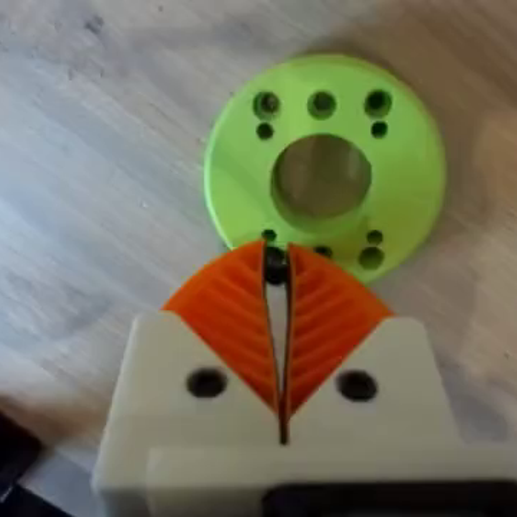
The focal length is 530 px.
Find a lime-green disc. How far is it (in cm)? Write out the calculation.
Pixel: (329, 98)
Edges: (213, 131), (443, 191)
Span in the image = √((443 − 213)² + (191 − 131)²) = 238 px
Physical span ≈ 8.9 cm
Distance from the camera = focal length × physical span ÷ span in the image = 530 × 8.9 ÷ 238 = 19.8 cm
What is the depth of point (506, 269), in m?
0.223
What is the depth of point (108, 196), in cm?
23.2
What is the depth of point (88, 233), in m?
0.240
